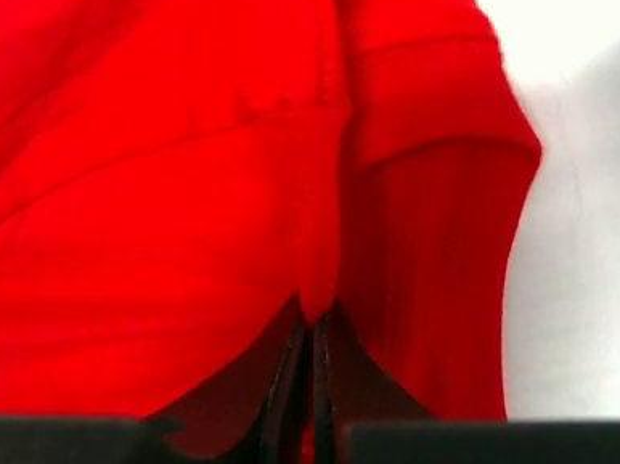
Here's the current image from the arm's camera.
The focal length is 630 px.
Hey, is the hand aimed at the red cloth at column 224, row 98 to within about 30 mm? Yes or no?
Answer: no
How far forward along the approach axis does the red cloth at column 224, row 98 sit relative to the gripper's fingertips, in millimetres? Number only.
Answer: 29
